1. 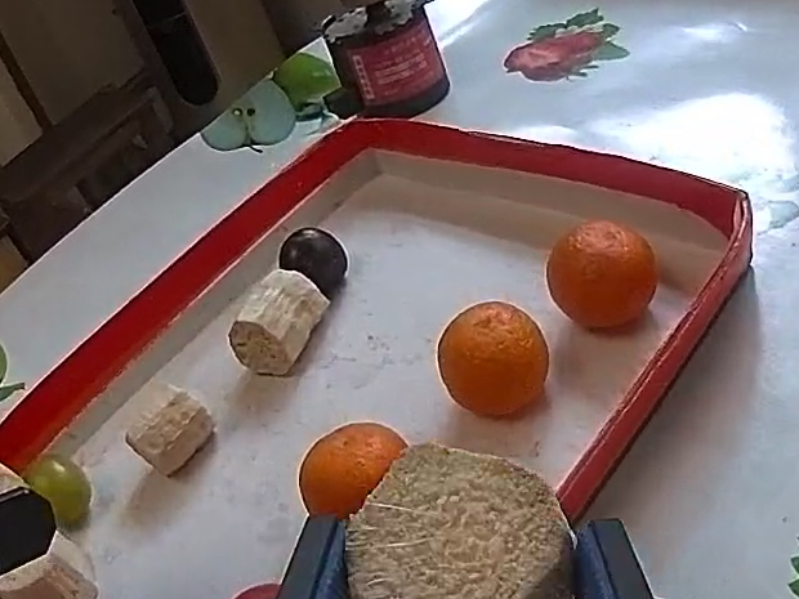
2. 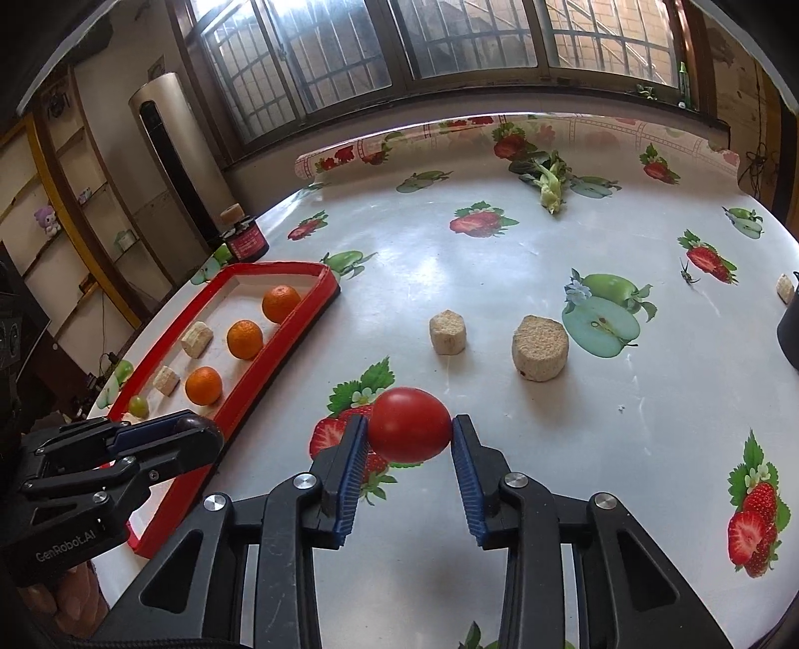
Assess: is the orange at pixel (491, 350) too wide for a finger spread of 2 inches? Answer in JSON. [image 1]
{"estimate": false}
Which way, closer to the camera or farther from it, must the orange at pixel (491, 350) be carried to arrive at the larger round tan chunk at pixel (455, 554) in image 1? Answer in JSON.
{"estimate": "closer"}
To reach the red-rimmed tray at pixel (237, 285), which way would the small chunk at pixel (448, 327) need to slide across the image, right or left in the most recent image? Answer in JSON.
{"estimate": "left"}
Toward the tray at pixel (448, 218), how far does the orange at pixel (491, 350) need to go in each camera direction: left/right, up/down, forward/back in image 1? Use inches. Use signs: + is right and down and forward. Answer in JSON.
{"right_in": -0.6, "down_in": -2.2, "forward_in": 4.0}
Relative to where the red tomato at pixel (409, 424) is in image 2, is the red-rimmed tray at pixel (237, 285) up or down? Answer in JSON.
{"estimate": "up"}
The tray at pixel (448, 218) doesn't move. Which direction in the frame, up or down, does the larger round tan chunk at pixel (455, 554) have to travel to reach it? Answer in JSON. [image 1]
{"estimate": "up"}
